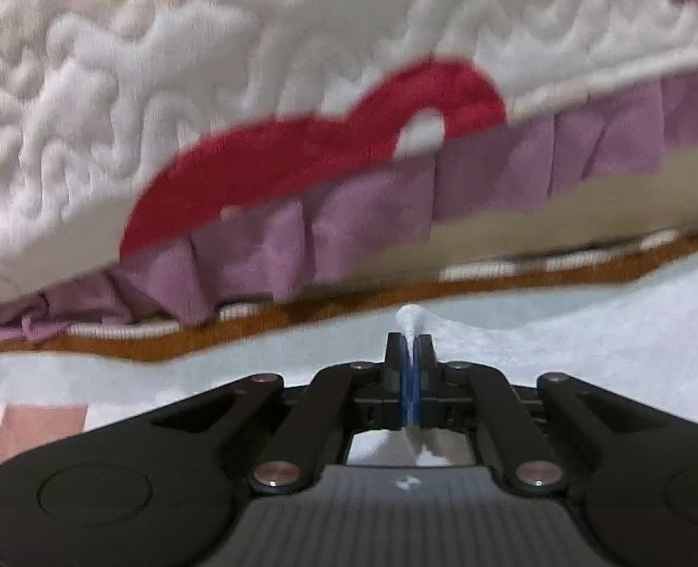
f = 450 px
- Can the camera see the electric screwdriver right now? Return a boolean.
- false
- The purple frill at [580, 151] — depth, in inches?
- approximately 7.4 inches
